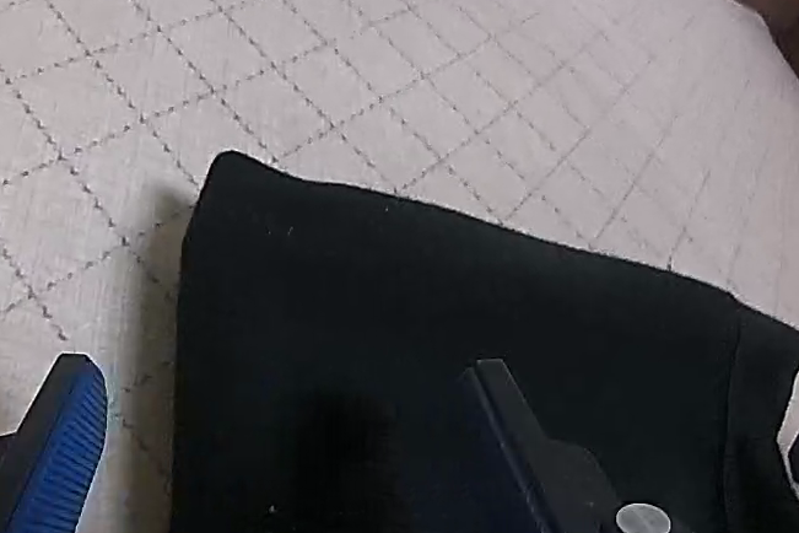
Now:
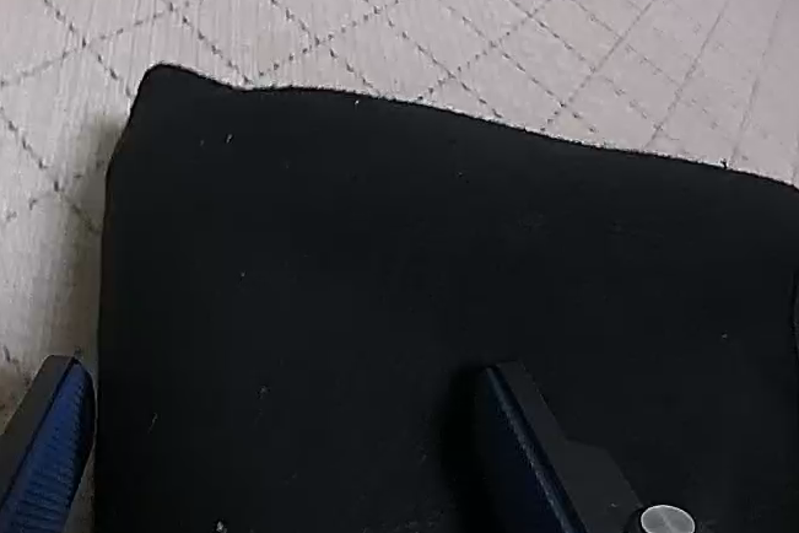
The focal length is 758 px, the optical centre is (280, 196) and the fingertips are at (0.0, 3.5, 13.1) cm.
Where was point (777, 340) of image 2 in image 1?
[704, 418]
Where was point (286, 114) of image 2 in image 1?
[335, 209]
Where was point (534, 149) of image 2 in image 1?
[516, 244]
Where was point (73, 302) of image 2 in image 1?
[141, 338]
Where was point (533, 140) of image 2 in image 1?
[512, 236]
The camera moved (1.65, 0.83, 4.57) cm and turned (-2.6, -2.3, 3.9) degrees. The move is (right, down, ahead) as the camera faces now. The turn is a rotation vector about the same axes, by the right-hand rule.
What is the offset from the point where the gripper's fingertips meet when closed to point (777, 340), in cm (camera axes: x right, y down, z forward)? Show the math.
Same point in image 1: (704, 418)
Lens distortion: too large to triangulate
Depth: about 14.2 cm
Right of the camera: about 11.2 cm
Down from the camera: about 3.3 cm
Offset = (right, down, depth) - fingertips = (11.2, 3.3, 14.2) - (0.0, 3.5, 13.1) = (11.2, -0.2, 1.1) cm
Would the fingertips close on that exact spot? no
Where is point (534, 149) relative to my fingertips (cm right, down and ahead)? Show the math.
Same point in image 1: (516, 244)
Lens distortion: small
Corrected for the turn = (516, 244) rotated by (2.6, 2.3, -3.9) degrees = (551, 193)
Shift in y = 193 - 149 = 44 px
Pixels from centre = 193 - 196 = -3 px
Depth = (focal length * move down - pixels from centre * move ahead) / shift = (758 * 0.83 - (-3) * 4.57) / 44 = (629.14 - (-13.71)) / 44 = 642.85 / 44 = 14.6 cm
Right of the camera: about 5.1 cm
Down from the camera: about -0.9 cm
Offset = (right, down, depth) - fingertips = (5.1, -0.9, 14.6) - (0.0, 3.5, 13.1) = (5.1, -4.4, 1.5) cm
Would the fingertips close on that exact spot? no
